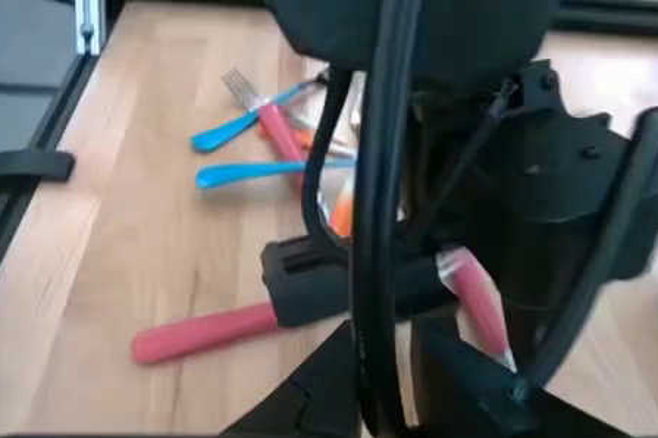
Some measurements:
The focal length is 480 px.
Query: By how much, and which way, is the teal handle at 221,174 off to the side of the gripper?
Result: left: 85 mm
